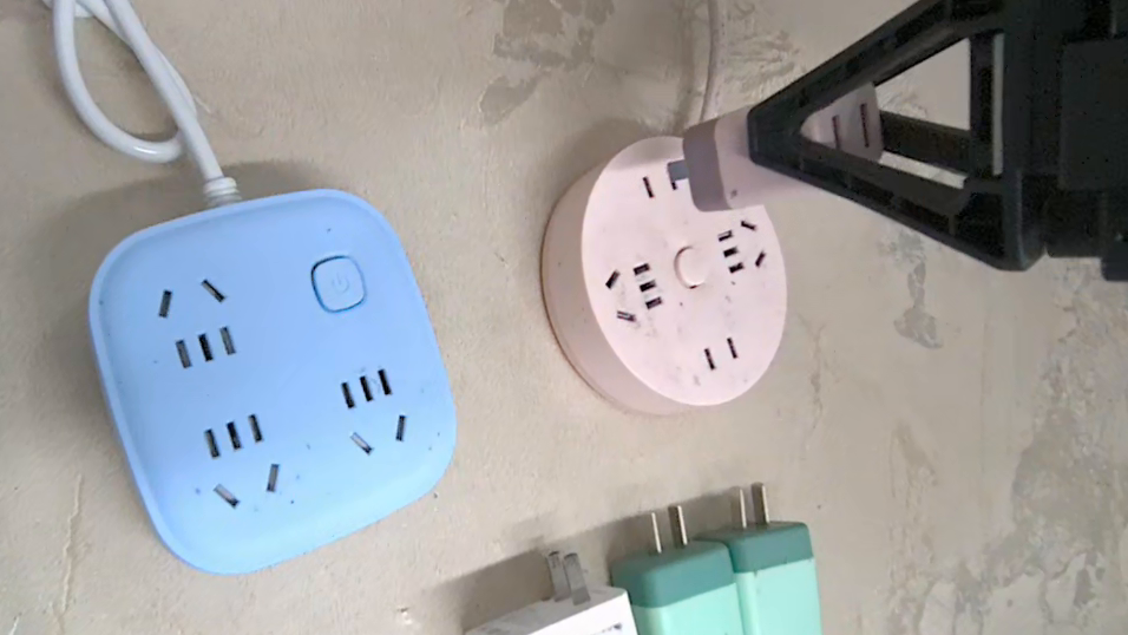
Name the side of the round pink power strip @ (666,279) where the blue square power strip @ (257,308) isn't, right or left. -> right
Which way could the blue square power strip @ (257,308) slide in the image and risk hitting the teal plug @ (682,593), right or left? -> right
